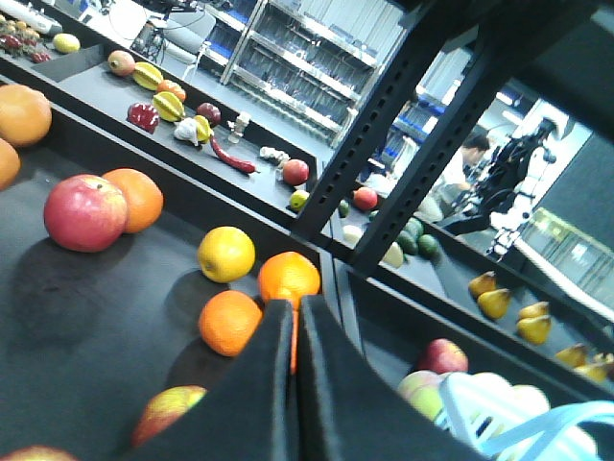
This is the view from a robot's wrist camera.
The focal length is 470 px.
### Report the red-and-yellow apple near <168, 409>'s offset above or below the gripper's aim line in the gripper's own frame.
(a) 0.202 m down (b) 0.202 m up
(a) 0.202 m down

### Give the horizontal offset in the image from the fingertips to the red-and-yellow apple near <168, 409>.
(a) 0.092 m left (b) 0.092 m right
(a) 0.092 m left

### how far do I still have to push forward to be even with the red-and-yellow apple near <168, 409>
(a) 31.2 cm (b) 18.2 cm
(b) 18.2 cm

